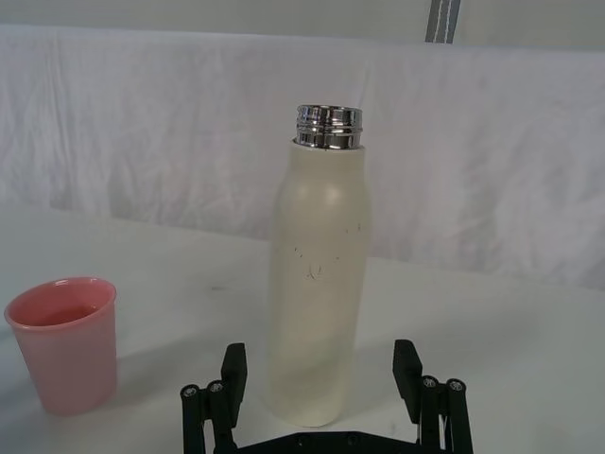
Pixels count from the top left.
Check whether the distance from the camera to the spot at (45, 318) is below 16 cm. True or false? false
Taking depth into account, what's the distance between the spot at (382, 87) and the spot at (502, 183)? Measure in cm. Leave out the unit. 23.0
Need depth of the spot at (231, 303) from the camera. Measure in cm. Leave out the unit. 42.6
